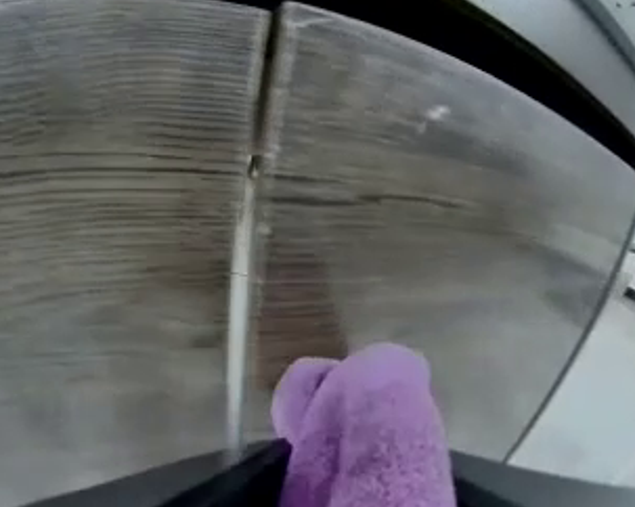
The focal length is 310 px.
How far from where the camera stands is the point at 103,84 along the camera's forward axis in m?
0.084

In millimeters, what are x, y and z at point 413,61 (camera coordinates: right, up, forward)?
(39, 79, 119)

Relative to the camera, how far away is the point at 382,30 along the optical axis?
110mm

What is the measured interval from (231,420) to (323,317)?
0.076 metres

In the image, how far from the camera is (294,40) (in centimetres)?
10.2

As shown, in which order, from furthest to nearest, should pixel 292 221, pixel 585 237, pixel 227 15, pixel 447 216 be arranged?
pixel 585 237
pixel 447 216
pixel 292 221
pixel 227 15

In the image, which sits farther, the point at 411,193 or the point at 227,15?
the point at 411,193

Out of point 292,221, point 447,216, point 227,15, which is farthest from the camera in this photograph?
point 447,216

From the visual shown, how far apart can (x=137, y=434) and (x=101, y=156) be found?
13.1cm

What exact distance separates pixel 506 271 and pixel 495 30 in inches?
5.50

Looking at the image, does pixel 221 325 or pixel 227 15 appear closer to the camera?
pixel 227 15

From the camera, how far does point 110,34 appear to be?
0.260ft

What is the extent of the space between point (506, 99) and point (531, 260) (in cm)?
11.2

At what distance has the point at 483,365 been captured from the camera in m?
0.223

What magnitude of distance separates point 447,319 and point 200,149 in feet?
0.536

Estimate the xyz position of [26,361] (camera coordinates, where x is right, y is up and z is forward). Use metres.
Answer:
(-0.122, -0.042, 0.099)

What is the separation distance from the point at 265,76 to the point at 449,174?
94mm

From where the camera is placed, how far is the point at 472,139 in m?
0.142

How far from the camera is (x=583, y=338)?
0.297 metres

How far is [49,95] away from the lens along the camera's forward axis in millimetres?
78

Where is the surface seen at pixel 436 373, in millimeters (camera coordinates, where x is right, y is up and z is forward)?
(84, -83, 202)

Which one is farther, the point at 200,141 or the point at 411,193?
the point at 411,193

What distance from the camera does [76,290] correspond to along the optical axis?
0.101m
